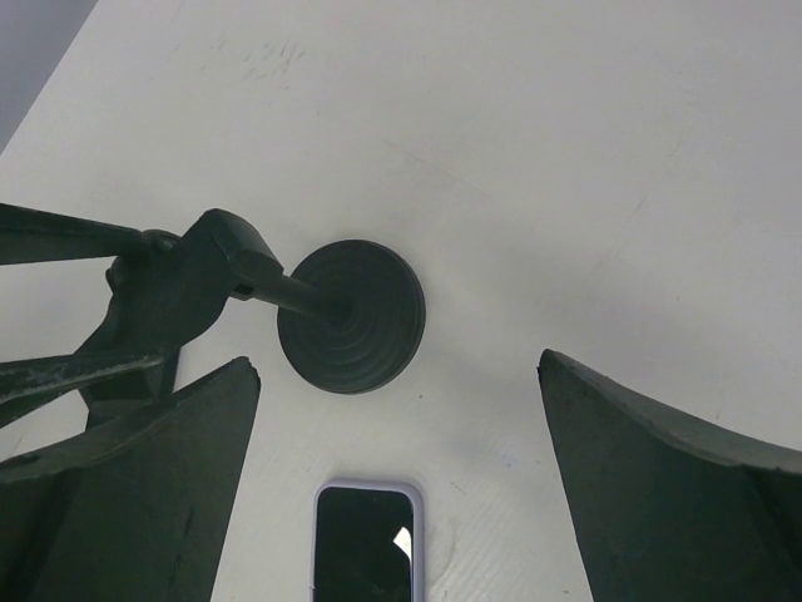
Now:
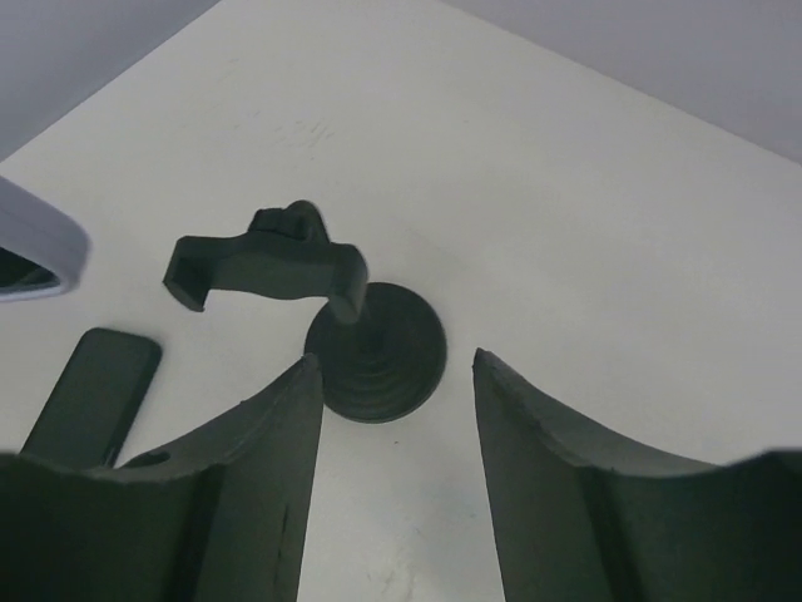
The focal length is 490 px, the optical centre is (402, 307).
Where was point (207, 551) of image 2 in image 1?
on the gripper
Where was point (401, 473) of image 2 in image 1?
[430, 428]
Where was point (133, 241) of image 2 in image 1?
[130, 221]
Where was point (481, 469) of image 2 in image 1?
[514, 415]
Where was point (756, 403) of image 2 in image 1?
out of view
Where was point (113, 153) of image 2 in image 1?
[90, 127]
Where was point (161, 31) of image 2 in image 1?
out of view
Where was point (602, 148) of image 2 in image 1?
out of view
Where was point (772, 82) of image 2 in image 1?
out of view
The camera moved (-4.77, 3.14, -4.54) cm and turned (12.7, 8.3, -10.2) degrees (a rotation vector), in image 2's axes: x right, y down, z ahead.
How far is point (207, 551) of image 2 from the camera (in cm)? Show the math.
Match in image 1: it moves with the camera, so can't triangulate
Depth ≈ 6.1 cm
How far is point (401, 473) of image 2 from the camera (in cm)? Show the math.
Match in image 1: (430, 428)
Lens distortion: small
With the camera's turn undone = (430, 428) rotated by (-12.7, -8.3, 10.2) degrees = (324, 550)
Disparity in x = 324 − 401 = -77 px
Pixels from centre = 324 − 402 = -78 px
Depth = (focal length × move right − pixels from centre × move ahead) / disparity = (490 × (-4.77) − (-78) × (-4.54)) / (-77) = (-2337.3 − 354.12) / (-77) = -2691.42 / (-77) = 35.0 cm
